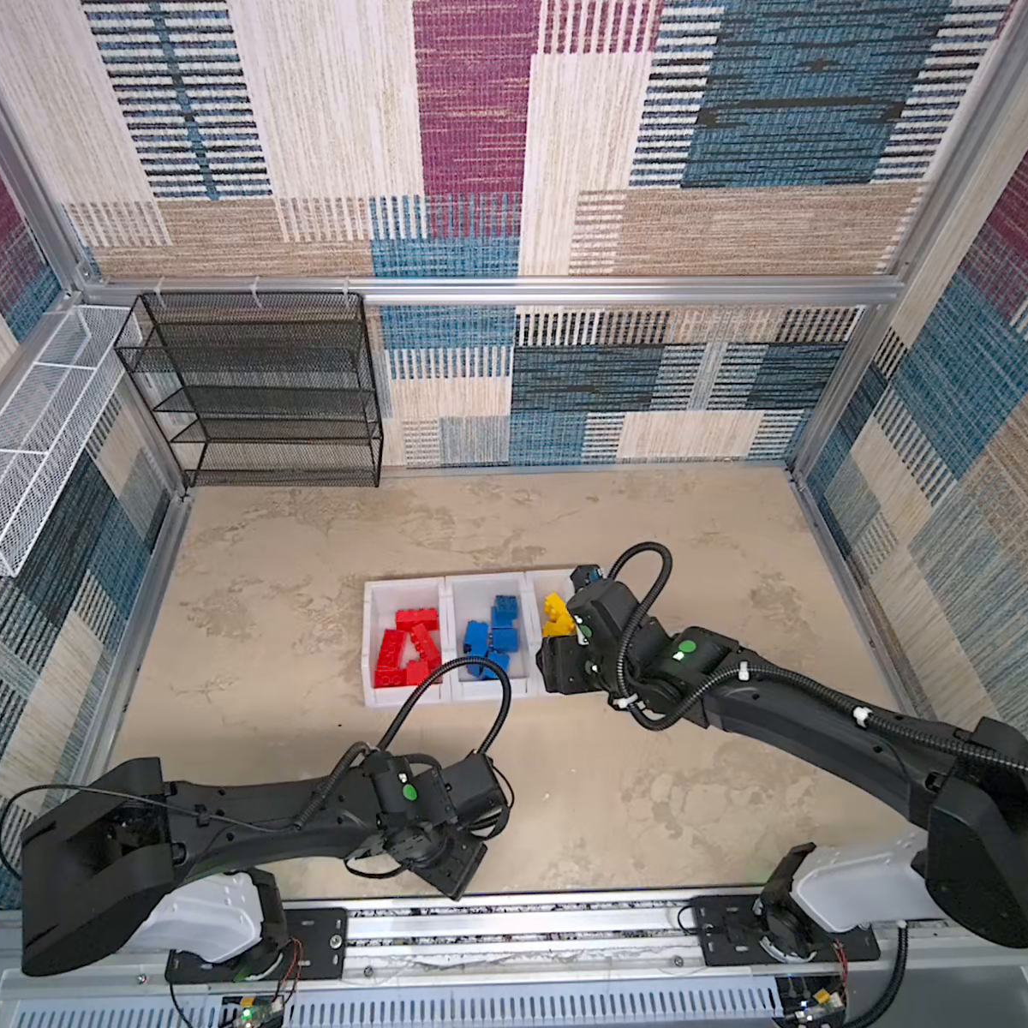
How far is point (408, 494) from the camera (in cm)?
119.9
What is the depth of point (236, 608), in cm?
104.2
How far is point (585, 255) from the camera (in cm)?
94.4
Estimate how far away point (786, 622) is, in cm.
102.1
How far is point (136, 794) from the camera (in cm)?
44.6
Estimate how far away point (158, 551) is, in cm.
118.3
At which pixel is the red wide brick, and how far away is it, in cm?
(407, 619), 99.4 cm
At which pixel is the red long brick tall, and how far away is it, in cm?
(389, 672), 94.2 cm
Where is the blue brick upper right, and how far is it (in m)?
(475, 644), 0.950 m
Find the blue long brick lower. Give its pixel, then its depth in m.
(505, 637), 0.995 m
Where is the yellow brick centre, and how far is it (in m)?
(558, 616), 0.983 m
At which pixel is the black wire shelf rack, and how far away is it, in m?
(248, 389), 1.118 m
